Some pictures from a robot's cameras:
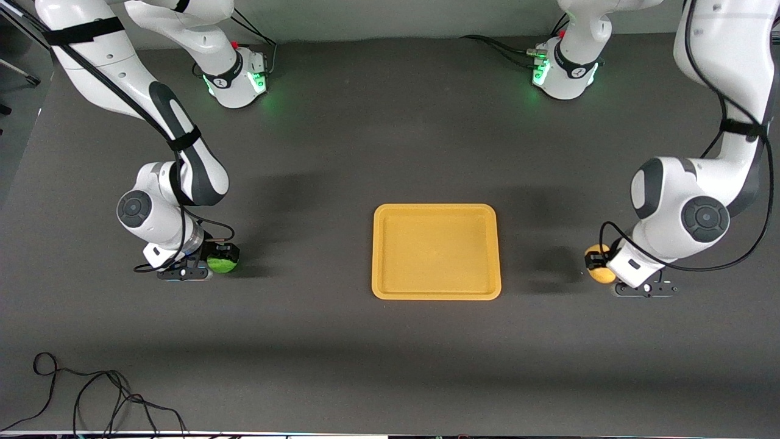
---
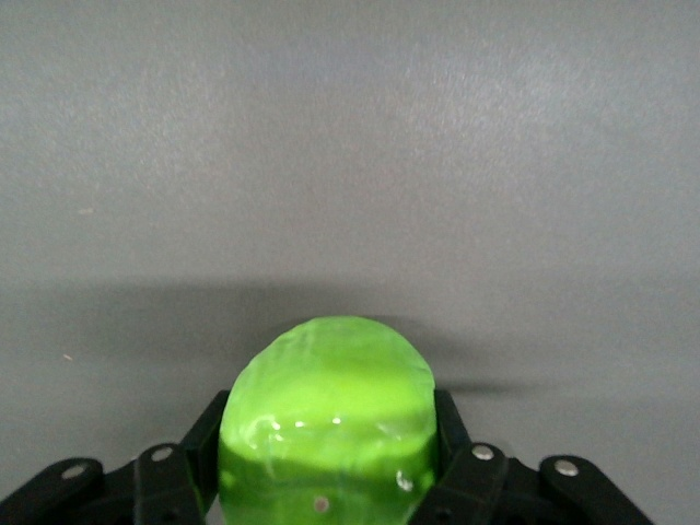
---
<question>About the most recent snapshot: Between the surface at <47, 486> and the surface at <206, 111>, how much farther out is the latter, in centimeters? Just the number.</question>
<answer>6.0</answer>
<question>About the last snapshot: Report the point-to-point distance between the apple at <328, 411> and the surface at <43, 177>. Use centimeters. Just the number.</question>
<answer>14.5</answer>
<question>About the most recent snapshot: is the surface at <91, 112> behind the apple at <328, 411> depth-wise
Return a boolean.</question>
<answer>True</answer>
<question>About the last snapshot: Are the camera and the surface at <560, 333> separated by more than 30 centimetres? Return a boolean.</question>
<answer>False</answer>
